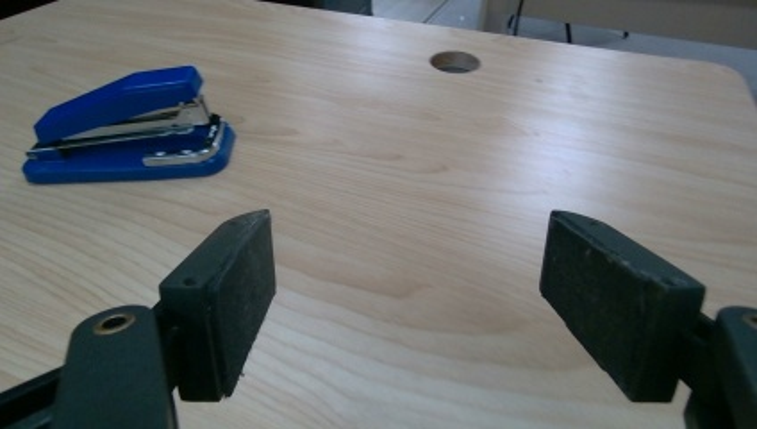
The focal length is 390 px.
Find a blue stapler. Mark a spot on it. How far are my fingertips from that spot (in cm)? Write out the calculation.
Where the fingertips would meet: at (408, 236), depth ≈ 11.2 cm
Blue stapler: at (138, 131), depth ≈ 25.9 cm
Ahead = object depth - fingertip depth = 25.9 - 11.2 = 14.7 cm
Right of the fingertips ≈ -17.0 cm
Down from the fingertips ≈ -6.2 cm
Distance = √(ahead² + right² + down²) = √(14.7² + (-17.0)² + (-6.2)²) = 23.3 cm
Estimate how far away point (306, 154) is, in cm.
28.1
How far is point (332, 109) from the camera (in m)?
0.322
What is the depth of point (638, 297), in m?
0.068
